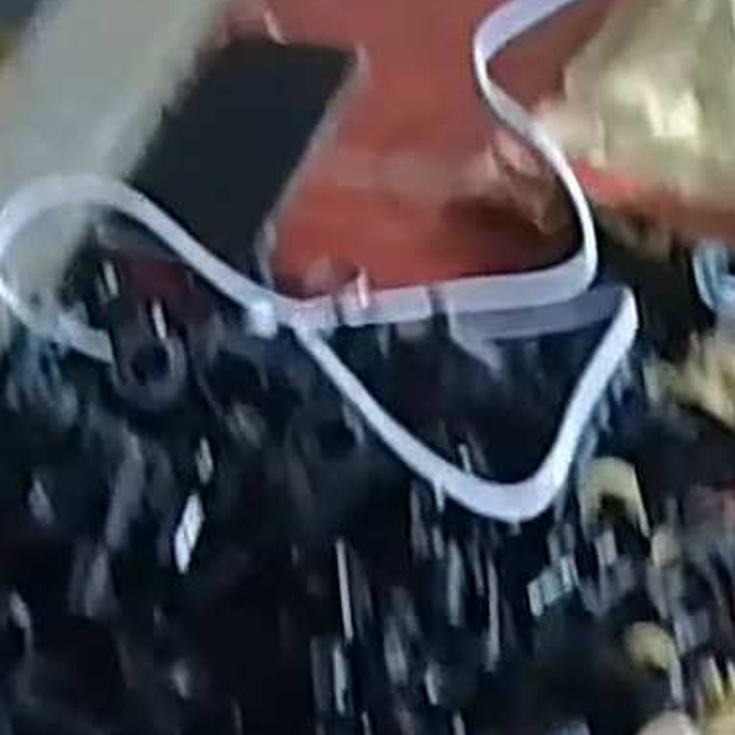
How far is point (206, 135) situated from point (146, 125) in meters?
0.028

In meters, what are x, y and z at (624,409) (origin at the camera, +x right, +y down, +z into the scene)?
(0.090, 0.015, 0.543)

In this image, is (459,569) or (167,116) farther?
(167,116)

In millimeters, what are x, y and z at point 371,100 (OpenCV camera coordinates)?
(2, -130, 744)

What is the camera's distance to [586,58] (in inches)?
28.34

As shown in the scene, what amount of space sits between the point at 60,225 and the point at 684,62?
0.272 meters

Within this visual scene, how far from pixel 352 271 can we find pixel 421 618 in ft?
0.720

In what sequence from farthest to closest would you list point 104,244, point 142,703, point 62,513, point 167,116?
point 167,116 > point 104,244 > point 62,513 > point 142,703

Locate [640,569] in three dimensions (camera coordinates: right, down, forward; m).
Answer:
(0.089, 0.066, 0.511)

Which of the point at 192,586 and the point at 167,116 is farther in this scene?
the point at 167,116

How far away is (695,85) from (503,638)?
0.268m

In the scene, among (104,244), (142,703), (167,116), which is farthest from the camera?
(167,116)

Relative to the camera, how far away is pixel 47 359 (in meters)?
0.586

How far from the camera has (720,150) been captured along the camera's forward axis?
612 millimetres

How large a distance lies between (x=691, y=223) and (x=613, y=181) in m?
0.038

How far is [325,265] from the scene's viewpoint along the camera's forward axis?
0.652 m

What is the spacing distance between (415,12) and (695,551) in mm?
386

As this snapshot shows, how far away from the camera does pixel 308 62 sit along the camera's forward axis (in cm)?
75.6

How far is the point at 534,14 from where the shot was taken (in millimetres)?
692

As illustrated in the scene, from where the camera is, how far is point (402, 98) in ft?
2.448

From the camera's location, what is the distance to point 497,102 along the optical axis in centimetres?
66.5

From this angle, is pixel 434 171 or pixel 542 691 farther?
pixel 434 171

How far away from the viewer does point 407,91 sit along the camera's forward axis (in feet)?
2.467
